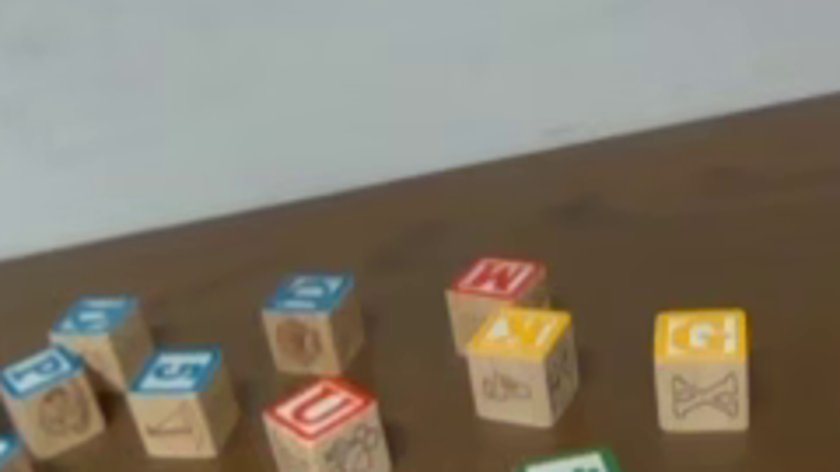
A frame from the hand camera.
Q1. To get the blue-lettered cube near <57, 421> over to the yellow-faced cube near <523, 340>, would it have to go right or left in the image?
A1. Right.

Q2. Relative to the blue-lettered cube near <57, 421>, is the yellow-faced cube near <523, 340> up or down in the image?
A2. Up.

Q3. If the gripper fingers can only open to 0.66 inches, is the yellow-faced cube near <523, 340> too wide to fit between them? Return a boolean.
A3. True

